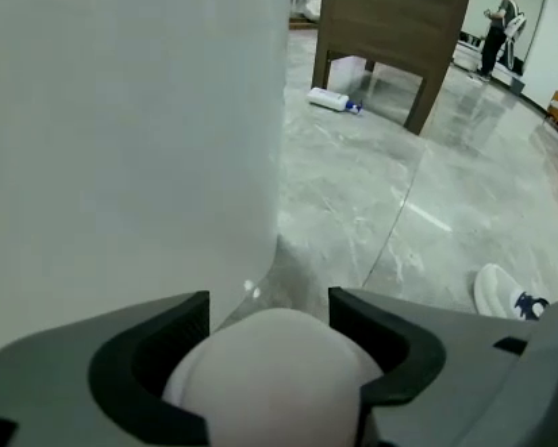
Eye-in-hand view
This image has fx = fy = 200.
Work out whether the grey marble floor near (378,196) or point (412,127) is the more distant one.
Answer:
point (412,127)
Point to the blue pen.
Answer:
not in this picture
